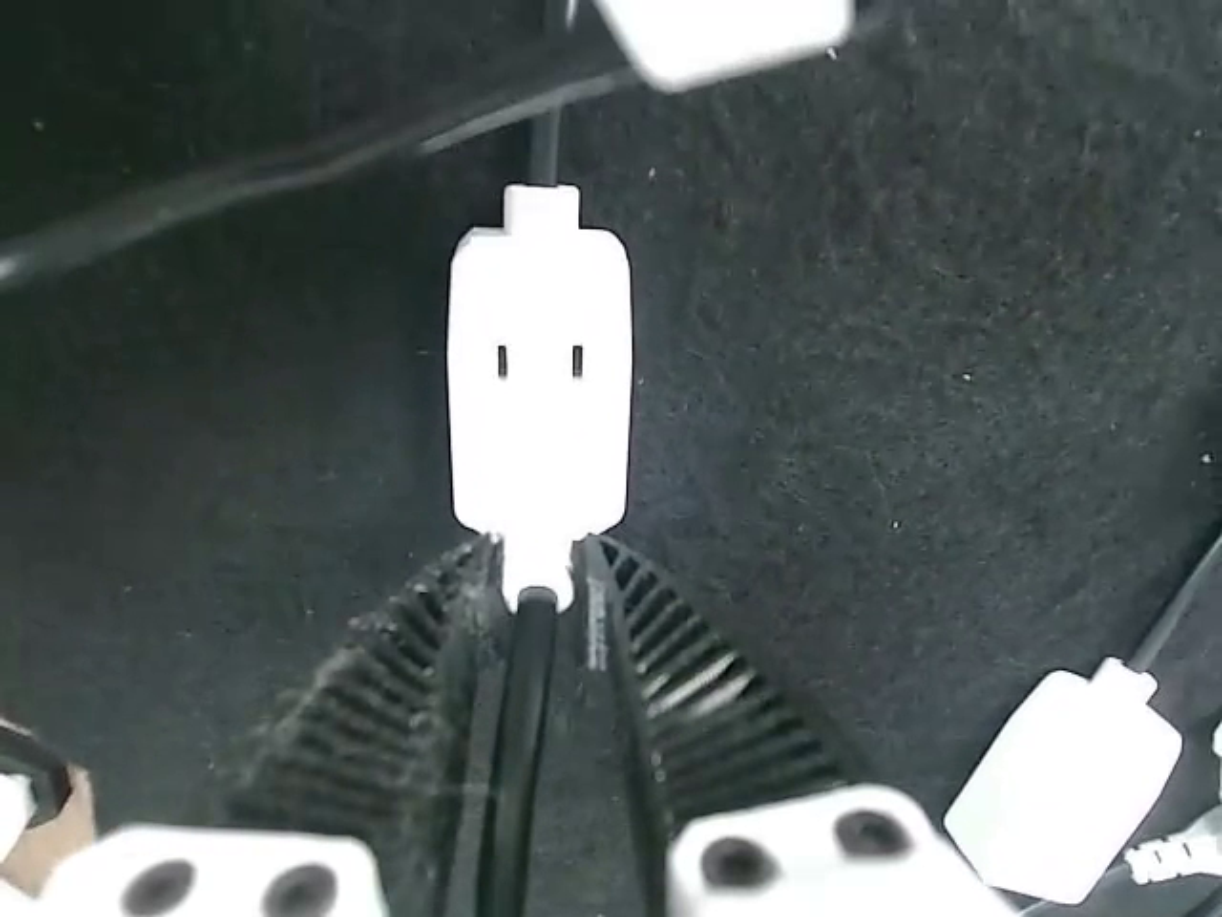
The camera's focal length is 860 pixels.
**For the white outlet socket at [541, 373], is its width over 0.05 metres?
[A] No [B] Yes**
A

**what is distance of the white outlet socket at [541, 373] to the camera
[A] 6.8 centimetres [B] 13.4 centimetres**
B

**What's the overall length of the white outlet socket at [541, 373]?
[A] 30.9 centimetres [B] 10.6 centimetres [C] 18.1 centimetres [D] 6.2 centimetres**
D

